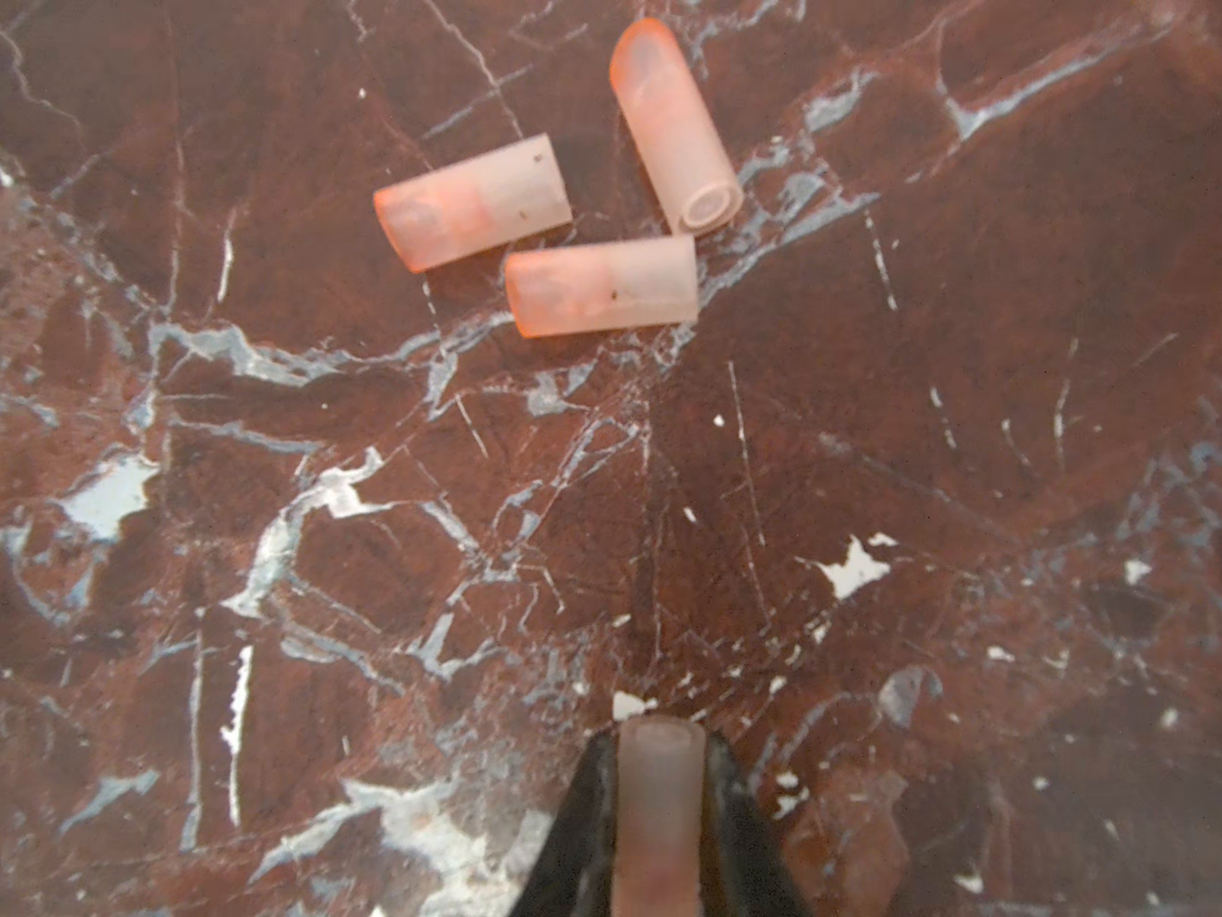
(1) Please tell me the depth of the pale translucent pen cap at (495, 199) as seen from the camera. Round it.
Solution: It's roughly 10 cm from the lens.
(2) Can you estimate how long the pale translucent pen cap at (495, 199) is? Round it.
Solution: Somewhere around 4 cm.
